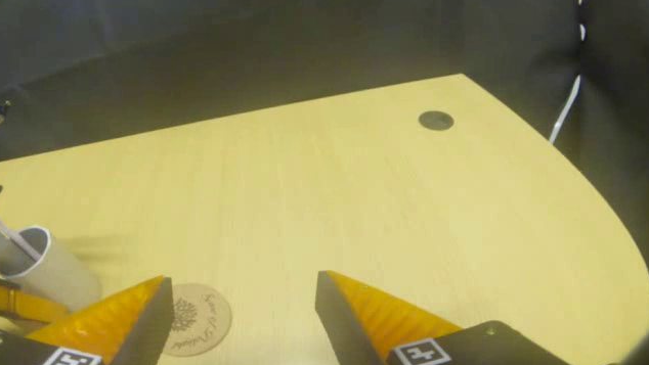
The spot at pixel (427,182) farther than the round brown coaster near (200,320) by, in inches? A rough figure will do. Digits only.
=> 5
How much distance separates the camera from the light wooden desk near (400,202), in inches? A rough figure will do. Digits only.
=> 14
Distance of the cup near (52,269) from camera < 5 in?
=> nope
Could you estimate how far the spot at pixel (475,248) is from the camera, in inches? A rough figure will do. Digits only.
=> 12
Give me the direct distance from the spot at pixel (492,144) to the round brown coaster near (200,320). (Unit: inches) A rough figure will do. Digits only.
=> 17
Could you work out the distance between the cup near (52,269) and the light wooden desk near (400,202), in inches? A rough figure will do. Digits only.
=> 14
